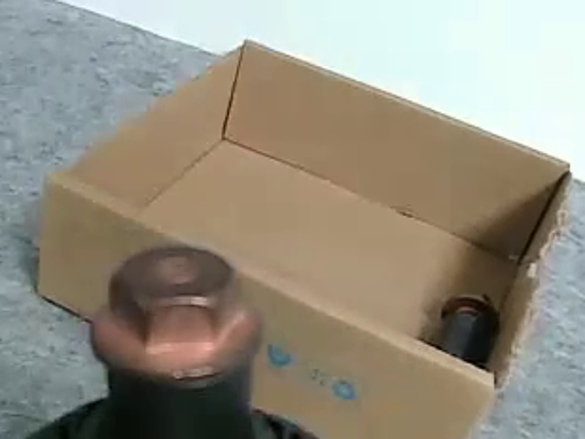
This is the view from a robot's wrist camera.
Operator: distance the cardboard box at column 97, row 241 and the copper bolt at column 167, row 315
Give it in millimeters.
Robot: 177 mm.
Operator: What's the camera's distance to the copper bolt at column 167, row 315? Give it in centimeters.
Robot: 9.9 cm.
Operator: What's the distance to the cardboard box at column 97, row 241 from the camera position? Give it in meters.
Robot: 0.269 m.
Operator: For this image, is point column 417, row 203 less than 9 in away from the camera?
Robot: No.
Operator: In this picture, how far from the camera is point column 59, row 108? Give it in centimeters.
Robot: 40.8 cm.
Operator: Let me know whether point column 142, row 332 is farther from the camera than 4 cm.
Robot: Yes.
